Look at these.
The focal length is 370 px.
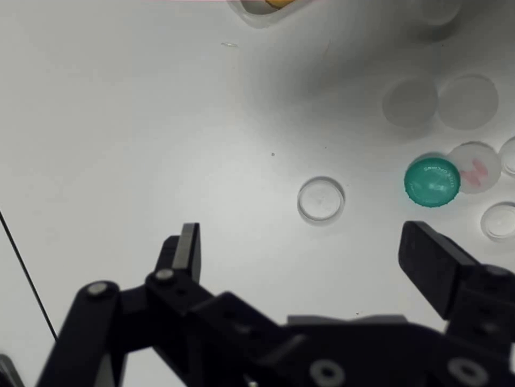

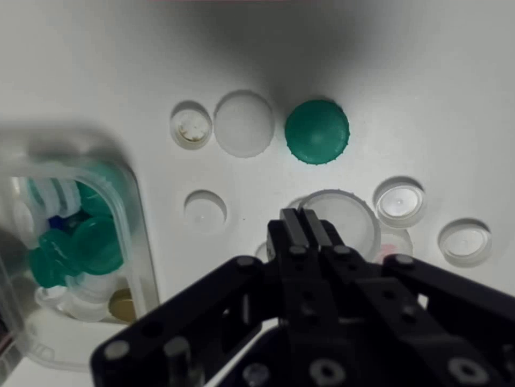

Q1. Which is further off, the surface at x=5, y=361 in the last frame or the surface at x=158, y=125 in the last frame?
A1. The surface at x=5, y=361 in the last frame.

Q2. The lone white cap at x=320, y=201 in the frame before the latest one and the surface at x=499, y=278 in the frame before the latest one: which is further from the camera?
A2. The lone white cap at x=320, y=201 in the frame before the latest one.

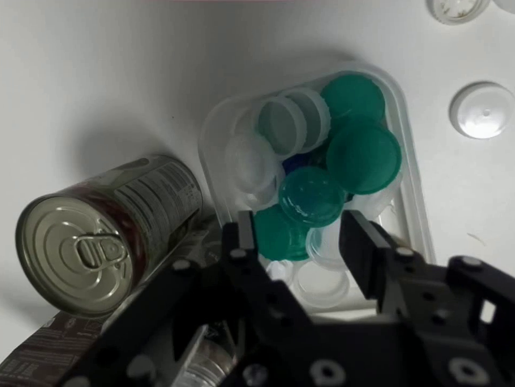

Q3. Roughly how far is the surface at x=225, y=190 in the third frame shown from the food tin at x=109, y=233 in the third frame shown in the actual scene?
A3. About 11.1cm.

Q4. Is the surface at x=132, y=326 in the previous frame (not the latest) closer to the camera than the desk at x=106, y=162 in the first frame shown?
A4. Yes.

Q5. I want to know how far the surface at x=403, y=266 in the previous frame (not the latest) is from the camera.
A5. About 12.4cm.

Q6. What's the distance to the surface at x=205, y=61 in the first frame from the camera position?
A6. About 31.2cm.

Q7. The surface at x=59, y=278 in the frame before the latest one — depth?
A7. About 28.9cm.

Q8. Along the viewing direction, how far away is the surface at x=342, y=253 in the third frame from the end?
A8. About 34.4cm.

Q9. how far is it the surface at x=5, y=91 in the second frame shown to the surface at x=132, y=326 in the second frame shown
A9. About 23.8cm.

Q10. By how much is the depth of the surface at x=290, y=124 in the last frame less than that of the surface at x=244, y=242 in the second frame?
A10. 5.8cm.

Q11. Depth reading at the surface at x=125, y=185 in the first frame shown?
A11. About 34.8cm.

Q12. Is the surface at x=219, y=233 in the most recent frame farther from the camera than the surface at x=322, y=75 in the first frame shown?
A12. No.

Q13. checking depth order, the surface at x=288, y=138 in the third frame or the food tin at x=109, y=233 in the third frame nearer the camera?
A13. The food tin at x=109, y=233 in the third frame.

